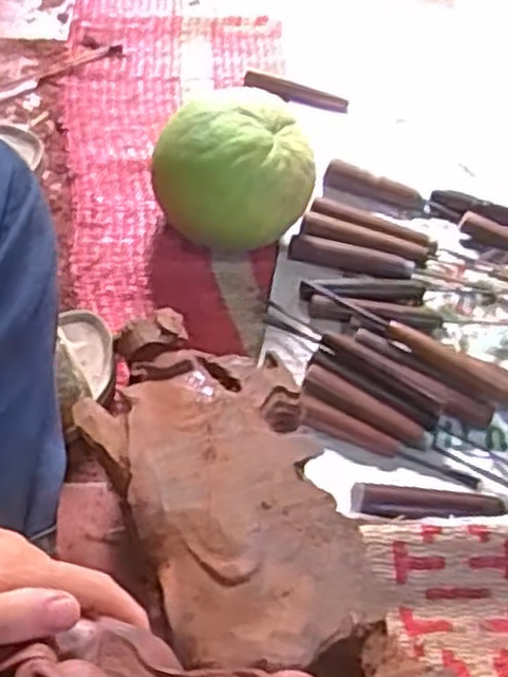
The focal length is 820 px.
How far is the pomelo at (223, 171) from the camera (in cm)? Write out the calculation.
Endpoints: (233, 88), (233, 255)
Actual span ~ 13.9 cm
Span in the image = 255 - 88 = 167 px
Distance = focal length * actual span / span in the image = 820 * 13.9 / 167 = 68.3 cm
